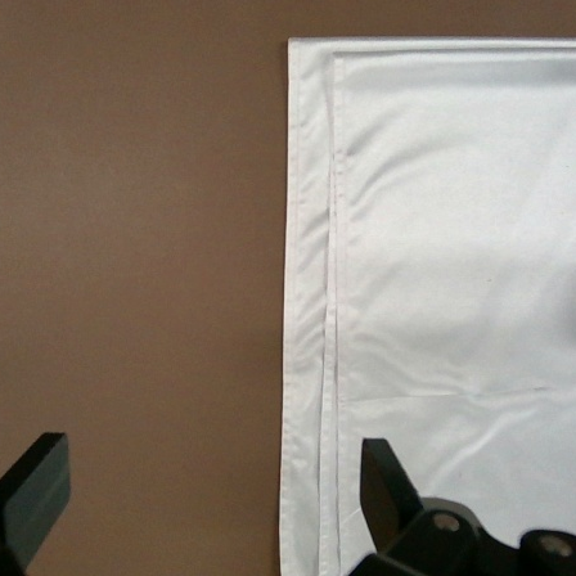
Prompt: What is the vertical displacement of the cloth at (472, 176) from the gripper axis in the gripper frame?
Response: In the gripper frame, the vertical correction needed to align with the cloth is 13.0 centimetres up.

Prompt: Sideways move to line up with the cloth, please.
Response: I need to move sideways to line up with the cloth, and the move is 24.1 centimetres right.

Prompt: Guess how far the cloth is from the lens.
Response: The cloth sits 50.8 centimetres from the camera.

